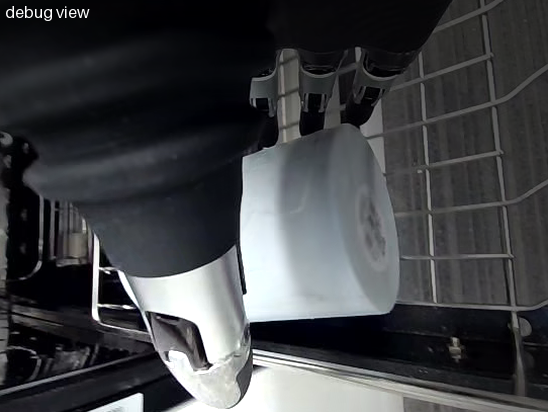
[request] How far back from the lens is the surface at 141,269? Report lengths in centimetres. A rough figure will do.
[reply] 7 cm
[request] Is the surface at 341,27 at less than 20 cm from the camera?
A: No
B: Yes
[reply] B
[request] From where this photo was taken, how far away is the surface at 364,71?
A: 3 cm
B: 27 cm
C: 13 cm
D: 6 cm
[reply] C
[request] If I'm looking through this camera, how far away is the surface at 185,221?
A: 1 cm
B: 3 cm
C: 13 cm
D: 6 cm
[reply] D
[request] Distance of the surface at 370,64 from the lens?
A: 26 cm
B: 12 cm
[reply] B
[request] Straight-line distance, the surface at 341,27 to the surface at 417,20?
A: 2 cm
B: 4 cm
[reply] A
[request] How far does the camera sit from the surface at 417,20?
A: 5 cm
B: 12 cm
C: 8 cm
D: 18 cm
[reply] C
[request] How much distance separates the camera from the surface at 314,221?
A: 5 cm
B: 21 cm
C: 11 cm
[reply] C
